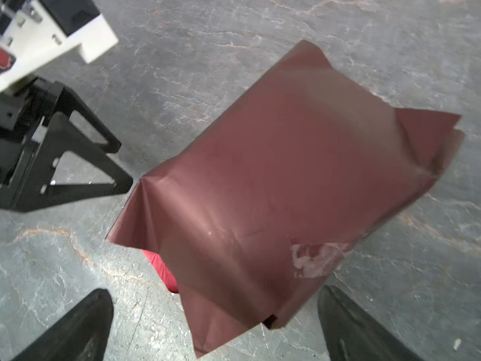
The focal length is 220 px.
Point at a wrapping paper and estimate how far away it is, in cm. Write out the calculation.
Position in the image: (253, 212)
Edge pixels: (223, 113), (345, 255)
Size in the image = sqrt((345 - 223)^2 + (255 - 113)^2) = 187 px
True size ≈ 13.0 cm
Distance from the camera = focal length * true size / size in the image = 220 * 13.0 / 187 = 15.3 cm
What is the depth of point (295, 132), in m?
0.170
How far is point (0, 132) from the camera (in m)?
0.148
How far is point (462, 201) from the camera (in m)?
0.209
